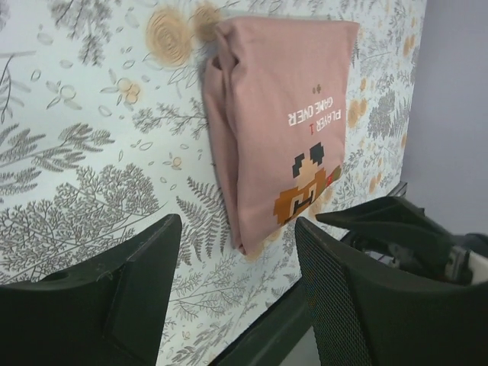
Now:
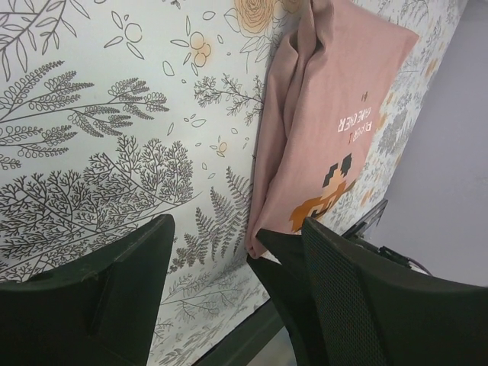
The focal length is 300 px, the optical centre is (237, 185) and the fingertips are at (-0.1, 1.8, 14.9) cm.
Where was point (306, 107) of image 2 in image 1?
[242, 112]
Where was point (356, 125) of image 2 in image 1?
[316, 116]
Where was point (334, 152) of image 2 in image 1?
[294, 145]
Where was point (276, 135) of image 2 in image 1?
[227, 142]
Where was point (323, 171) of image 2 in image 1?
[288, 163]
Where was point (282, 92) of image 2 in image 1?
[220, 105]
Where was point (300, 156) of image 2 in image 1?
[253, 155]
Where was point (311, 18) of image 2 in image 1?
[222, 40]
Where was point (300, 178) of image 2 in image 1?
[263, 174]
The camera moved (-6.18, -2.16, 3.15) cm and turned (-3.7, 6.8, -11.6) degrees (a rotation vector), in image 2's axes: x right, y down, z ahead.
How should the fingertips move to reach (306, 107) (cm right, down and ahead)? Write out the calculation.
Match in image 1: (242, 112)
Lens distortion: small
Corrected for the turn = (242, 112) rotated by (3.7, -6.8, 11.6) degrees = (223, 90)
Disparity in x = 223 - 306 = -83 px
Pixels from centre = 223 - 237 = -14 px
Depth = (focal length * move right - pixels from centre * move ahead) / disparity = (300 * (-6.18) - (-14) * 3.15) / (-83) = (-1854 - (-44.1)) / (-83) = -1809.9 / (-83) = 21.8 cm
Right of the camera = (x - centre x) * depth / focal length = (306 - 237) * 21.8 / 300 = 5.0 cm
Down from the camera = (y - centre y) * depth / focal length = (107 - 185) * 21.8 / 300 = -5.7 cm
From the fingertips = (right, down, depth) - fingertips = (5.0, -5.7, 21.8) - (-0.1, 1.8, 14.9) = (5.1, -7.5, 6.9) cm
Between the fingers? no
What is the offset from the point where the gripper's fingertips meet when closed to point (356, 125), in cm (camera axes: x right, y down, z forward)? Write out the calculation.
Match in image 1: (316, 116)
Lens distortion: small
Corrected for the turn = (316, 116) rotated by (3.7, -6.8, 11.6) degrees = (294, 111)
Disparity in x = 294 - 356 = -62 px
Pixels from centre = 294 - 237 = 57 px
Depth = (focal length * move right - pixels from centre * move ahead) / disparity = (300 * (-6.18) - 57 * 3.15) / (-62) = (-1854 - 179.55) / (-62) = -2033.55 / (-62) = 32.8 cm
Right of the camera = (x - centre x) * depth / focal length = (356 - 237) * 32.8 / 300 = 13.0 cm
Down from the camera = (y - centre y) * depth / focal length = (125 - 185) * 32.8 / 300 = -6.6 cm
From the fingertips = (right, down, depth) - fingertips = (13.0, -6.6, 32.8) - (-0.1, 1.8, 14.9) = (13.1, -8.4, 17.9) cm
Between the fingers? no
